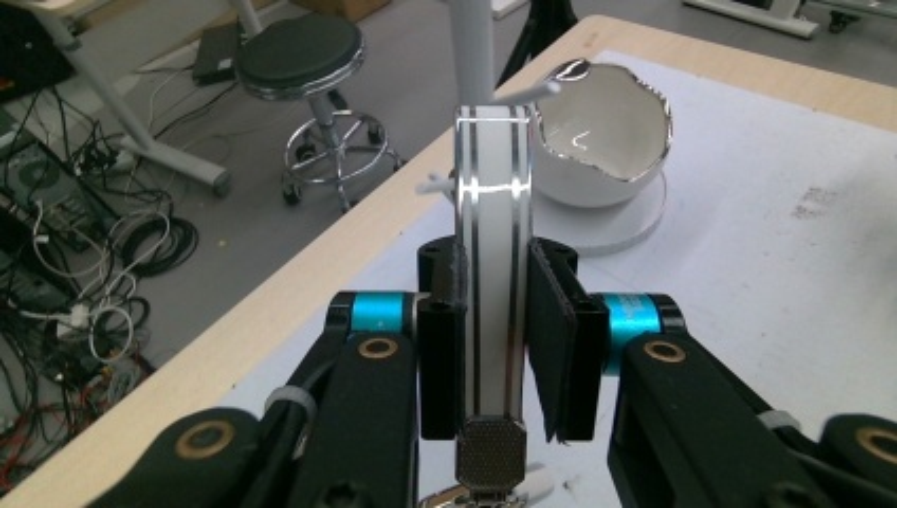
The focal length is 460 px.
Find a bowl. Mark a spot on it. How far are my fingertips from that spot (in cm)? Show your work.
Where the fingertips would meet: at (487, 284), depth ≈ 11.4 cm
Bowl: at (606, 119), depth ≈ 43.7 cm
Ahead = object depth − fingertip depth = 43.7 − 11.4 = 32.3 cm
Right of the fingertips ≈ 14.0 cm
Down from the fingertips ≈ -13.6 cm
Straight-line distance = √(ahead² + right² + down²) = √(32.3² + 14.0² + (-13.6)²) = 37.7 cm
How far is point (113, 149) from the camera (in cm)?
162.3
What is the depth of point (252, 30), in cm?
170.5
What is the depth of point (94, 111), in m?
1.819
